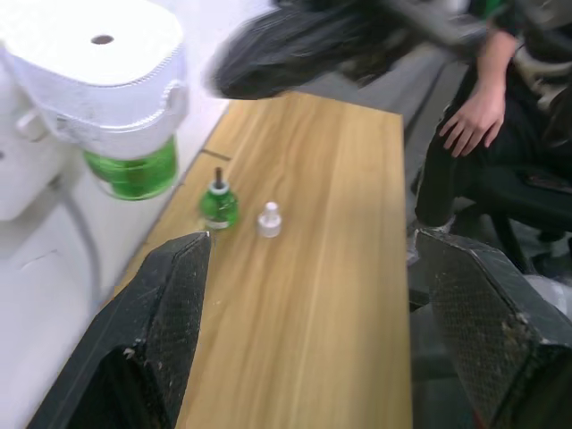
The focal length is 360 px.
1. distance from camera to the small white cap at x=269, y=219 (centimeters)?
39.2 cm or so.
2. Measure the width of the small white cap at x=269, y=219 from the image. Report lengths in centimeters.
2.8 cm, roughly.
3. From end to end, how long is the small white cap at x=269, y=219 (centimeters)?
4.2 cm end to end.
